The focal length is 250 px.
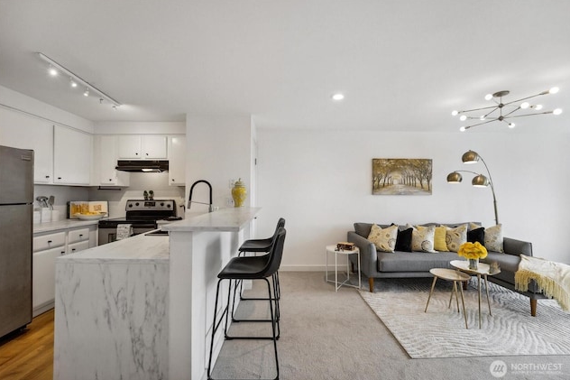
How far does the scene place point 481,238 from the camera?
12.5 ft

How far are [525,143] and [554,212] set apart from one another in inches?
53.6

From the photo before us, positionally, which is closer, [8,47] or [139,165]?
[8,47]

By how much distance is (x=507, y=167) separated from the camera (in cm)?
466

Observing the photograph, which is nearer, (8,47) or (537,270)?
(8,47)

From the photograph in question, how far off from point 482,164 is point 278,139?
372 cm

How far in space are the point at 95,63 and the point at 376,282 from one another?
427cm

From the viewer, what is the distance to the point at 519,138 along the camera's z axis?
468 centimetres

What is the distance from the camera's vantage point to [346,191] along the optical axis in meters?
4.58

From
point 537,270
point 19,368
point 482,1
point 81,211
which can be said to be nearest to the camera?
point 482,1

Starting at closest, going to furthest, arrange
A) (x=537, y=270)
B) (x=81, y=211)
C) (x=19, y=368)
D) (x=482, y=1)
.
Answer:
(x=482, y=1), (x=19, y=368), (x=537, y=270), (x=81, y=211)

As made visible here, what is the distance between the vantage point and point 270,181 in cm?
454

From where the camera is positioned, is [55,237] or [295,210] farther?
[295,210]

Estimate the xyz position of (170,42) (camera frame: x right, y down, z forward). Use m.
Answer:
(-0.85, -1.10, 1.89)

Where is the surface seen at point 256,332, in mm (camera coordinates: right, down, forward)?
(-275, 1377, 2466)

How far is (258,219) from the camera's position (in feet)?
14.8

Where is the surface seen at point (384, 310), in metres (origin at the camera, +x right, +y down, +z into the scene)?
(1.14, 1.39, 2.93)

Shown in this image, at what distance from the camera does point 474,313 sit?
288 cm

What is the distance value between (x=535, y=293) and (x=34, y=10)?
4.95 metres

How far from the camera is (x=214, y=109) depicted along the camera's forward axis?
11.1 feet

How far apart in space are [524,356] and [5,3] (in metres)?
4.45

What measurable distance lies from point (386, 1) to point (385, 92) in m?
1.47

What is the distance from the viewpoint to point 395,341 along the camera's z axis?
2.33m
